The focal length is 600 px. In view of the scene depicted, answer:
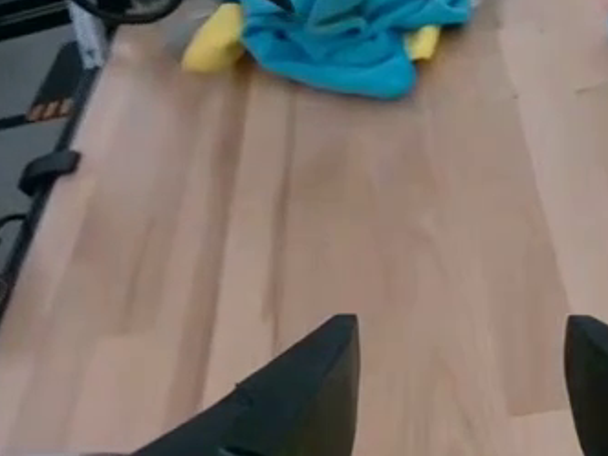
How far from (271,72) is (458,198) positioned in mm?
250

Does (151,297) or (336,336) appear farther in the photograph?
(151,297)

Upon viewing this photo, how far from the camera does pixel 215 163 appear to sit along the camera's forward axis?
1.739 ft

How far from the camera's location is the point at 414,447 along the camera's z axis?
0.320m

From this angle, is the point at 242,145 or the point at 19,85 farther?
the point at 19,85

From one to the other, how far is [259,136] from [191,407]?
0.793 ft

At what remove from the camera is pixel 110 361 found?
0.438 metres

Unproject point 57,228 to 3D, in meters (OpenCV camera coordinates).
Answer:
(-0.204, 0.000, 0.548)

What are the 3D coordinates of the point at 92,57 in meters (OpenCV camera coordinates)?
(-0.226, -0.186, 0.702)

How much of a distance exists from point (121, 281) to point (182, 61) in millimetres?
270

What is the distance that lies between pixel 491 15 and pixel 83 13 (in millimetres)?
441

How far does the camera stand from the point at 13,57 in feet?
9.086

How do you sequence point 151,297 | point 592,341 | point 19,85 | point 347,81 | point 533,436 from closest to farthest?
point 592,341 → point 533,436 → point 151,297 → point 347,81 → point 19,85

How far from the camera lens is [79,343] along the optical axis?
18.02 inches

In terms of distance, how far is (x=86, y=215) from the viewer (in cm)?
54.5

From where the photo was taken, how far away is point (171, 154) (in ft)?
1.831

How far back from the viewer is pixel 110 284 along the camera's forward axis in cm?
48.3

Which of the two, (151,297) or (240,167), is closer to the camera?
(151,297)

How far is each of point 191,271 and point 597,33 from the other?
0.381 m

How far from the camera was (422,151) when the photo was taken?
1.490 ft

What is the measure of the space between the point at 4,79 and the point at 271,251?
2581 millimetres

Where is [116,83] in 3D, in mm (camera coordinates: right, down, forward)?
(-191, -151, 665)

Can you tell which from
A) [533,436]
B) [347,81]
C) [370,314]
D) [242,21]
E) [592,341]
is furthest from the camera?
[242,21]
